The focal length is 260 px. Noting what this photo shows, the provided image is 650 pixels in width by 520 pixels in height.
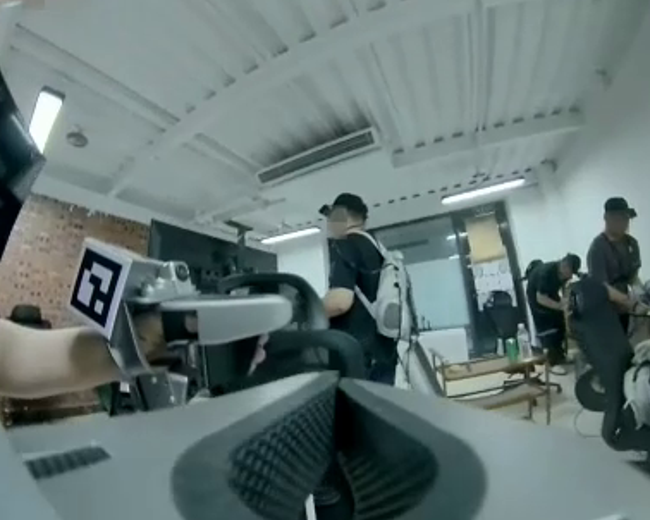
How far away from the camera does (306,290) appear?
634 mm

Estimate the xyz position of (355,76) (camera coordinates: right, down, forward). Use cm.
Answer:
(24.7, -155.6, 189.1)

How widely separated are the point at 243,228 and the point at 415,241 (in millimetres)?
3392

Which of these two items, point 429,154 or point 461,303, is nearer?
point 429,154

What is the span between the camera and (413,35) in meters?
1.476

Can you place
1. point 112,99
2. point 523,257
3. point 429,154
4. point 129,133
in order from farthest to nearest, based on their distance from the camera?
point 523,257 > point 429,154 > point 129,133 > point 112,99

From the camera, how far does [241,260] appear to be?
1900mm

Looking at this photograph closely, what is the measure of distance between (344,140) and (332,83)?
0.568 meters

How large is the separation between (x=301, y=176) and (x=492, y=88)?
221.7 cm

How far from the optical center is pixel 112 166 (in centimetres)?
265.1

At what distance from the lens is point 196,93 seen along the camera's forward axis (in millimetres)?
1899

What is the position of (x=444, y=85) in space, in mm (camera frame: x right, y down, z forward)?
(1106, -1613, 1961)

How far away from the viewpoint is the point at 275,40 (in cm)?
150.5

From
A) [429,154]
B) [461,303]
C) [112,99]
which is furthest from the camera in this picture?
[461,303]

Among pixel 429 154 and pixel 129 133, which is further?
pixel 429 154

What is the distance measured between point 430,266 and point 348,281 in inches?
141.55

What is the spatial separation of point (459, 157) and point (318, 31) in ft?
8.668

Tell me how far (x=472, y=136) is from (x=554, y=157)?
1963 mm

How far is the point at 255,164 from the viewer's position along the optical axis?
3.159 meters

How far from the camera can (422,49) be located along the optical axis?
5.230 feet

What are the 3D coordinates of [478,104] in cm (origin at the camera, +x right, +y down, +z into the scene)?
(160.3, -161.0, 217.2)

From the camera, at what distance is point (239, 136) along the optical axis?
2.567m

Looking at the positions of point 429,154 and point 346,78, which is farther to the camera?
point 429,154
